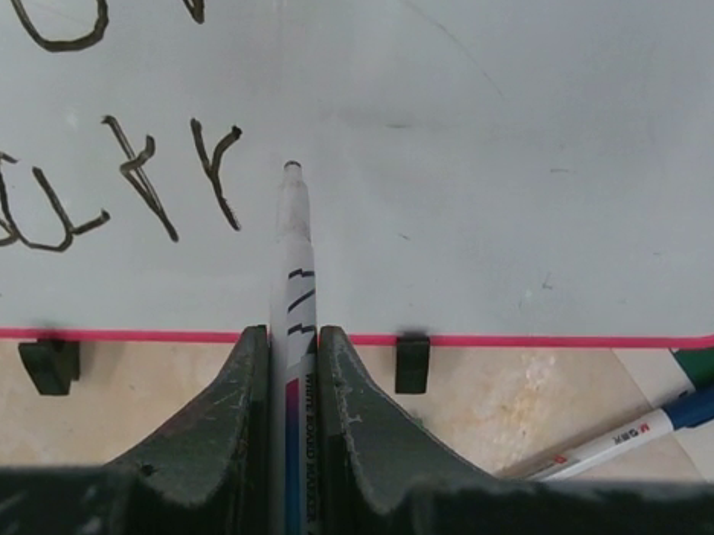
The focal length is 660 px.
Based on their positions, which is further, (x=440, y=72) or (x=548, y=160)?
(x=548, y=160)

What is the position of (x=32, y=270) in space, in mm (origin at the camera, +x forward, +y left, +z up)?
(244, 124, -1)

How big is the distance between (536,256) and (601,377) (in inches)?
3.47

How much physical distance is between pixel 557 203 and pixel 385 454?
15.5cm

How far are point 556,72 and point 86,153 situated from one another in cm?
14.2

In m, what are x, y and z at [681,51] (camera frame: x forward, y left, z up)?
(0.174, -0.084, 0.056)

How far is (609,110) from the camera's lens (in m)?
0.188

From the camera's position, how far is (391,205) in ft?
0.707

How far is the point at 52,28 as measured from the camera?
17.2 centimetres

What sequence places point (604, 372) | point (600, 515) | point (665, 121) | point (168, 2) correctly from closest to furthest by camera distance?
point (600, 515) → point (168, 2) → point (665, 121) → point (604, 372)

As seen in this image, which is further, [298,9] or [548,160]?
[548,160]

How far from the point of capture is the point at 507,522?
3.3cm

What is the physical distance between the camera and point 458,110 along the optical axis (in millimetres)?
188

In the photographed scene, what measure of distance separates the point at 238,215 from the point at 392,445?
152mm

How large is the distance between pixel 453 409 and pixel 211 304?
0.115 m

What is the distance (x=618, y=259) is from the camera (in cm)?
23.1

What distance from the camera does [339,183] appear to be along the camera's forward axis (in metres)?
0.209

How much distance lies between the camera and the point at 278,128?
19.4 centimetres

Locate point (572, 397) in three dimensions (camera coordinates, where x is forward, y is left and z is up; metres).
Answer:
(0.290, -0.092, -0.055)

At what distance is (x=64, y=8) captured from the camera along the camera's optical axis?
0.167 metres

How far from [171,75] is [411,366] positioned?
0.143m

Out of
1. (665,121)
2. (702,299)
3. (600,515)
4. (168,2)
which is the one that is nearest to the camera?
(600,515)

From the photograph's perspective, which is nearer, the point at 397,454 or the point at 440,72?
the point at 397,454
